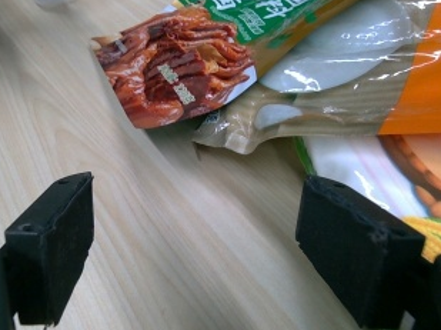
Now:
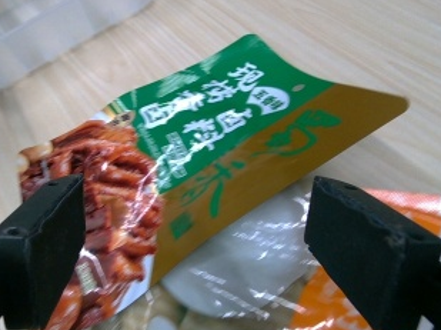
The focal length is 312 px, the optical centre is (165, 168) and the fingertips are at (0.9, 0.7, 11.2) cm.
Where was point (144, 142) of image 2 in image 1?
[218, 16]
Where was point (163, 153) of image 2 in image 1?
[239, 19]
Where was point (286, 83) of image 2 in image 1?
out of view
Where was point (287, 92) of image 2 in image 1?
out of view
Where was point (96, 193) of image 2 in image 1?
[180, 45]
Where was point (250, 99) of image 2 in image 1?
out of view
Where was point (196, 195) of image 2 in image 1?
[286, 25]
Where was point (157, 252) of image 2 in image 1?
[257, 62]
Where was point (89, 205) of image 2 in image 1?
[175, 52]
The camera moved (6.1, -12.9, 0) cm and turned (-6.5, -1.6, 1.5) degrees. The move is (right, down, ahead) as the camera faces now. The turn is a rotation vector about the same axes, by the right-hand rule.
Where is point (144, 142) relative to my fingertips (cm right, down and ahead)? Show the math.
In image 1: (218, 16)
Lens distortion: small
With the camera's turn undone = (218, 16) rotated by (6.5, 1.6, -1.5) degrees = (226, -33)
Disparity in y = -33 - 142 = -175 px
Pixels from centre = -33 - 168 = -201 px
Depth = (focal length × move down - pixels from centre × move ahead) / disparity = (312 × (-12.9) - (-201) × 0) / (-175) = (-4024.8 - 0) / (-175) = -4024.8 / (-175) = 23.0 cm
Right of the camera = (x - centre x) × depth / focal length = (144 - 165) × 23.0 / 312 = -1.5 cm
Down from the camera = (y - centre y) × depth / focal length = (142 - 168) × 23.0 / 312 = -1.9 cm
Offset = (right, down, depth) - fingertips = (-1.5, -1.9, 23.0) - (0.9, 0.7, 11.2) = (-2.4, -2.6, 11.8) cm
If I closed now, would that point be between the fingertips? no
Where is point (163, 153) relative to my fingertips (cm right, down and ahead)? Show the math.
In image 1: (239, 19)
Lens distortion: small
With the camera's turn undone = (239, 19) rotated by (6.5, 1.6, -1.5) degrees = (249, -31)
Disparity in y = -31 - 153 = -184 px
Pixels from centre = -31 - 168 = -199 px
Depth = (focal length × move down - pixels from centre × move ahead) / disparity = (312 × (-12.9) - (-199) × 0) / (-184) = (-4024.8 - 0) / (-184) = -4024.8 / (-184) = 21.9 cm
Right of the camera = (x - centre x) × depth / focal length = (163 - 165) × 21.9 / 312 = -0.1 cm
Down from the camera = (y - centre y) × depth / focal length = (153 - 168) × 21.9 / 312 = -1.1 cm
Offset = (right, down, depth) - fingertips = (-0.1, -1.1, 21.9) - (0.9, 0.7, 11.2) = (-1.0, -1.8, 10.7) cm
If I closed now, would that point be between the fingertips? no
